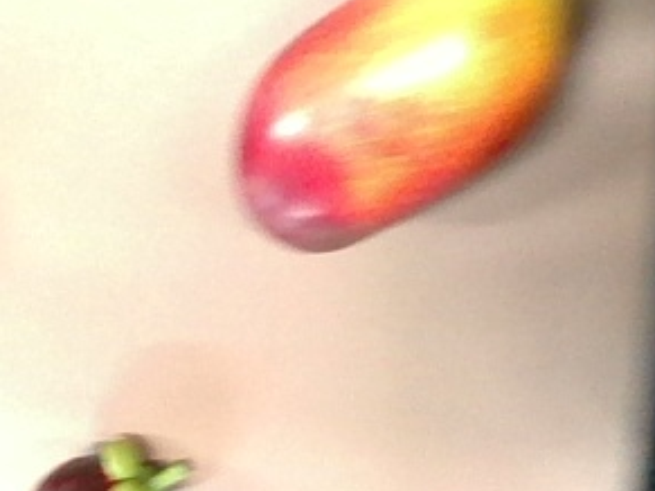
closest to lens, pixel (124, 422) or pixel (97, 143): Pixel (97, 143).
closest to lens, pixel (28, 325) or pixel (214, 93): Pixel (214, 93).
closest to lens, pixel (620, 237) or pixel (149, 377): Pixel (620, 237).
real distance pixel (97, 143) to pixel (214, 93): 0.058 meters.
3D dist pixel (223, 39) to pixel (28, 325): 0.179 meters.
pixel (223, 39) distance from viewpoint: 0.315 meters.
